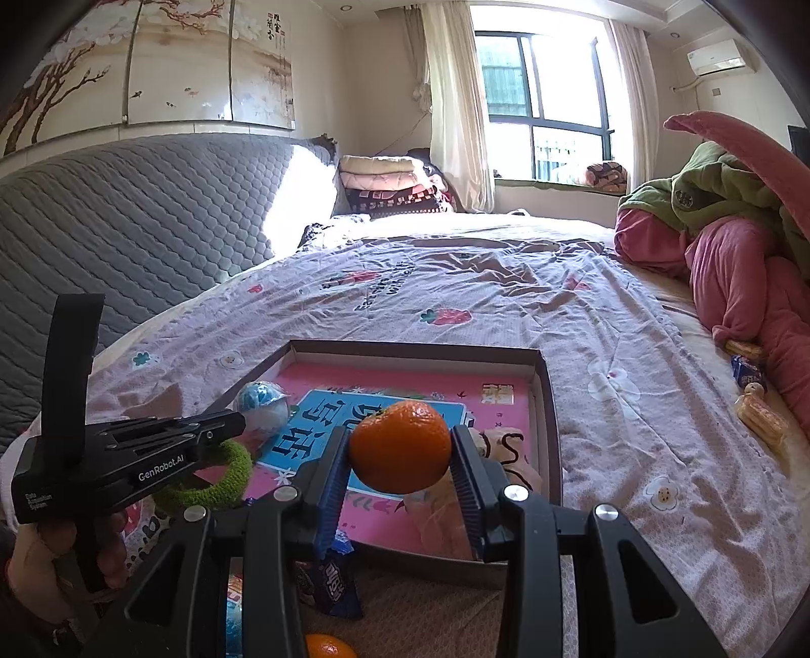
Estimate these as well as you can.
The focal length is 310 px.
The horizontal direction the shallow dark-rimmed cardboard box seen at 551,420 must move in the image to reach the round orange mandarin seen at 399,446 is left.
Compared with the round orange mandarin seen at 399,446, the shallow dark-rimmed cardboard box seen at 551,420 is, in distance from the camera, farther.
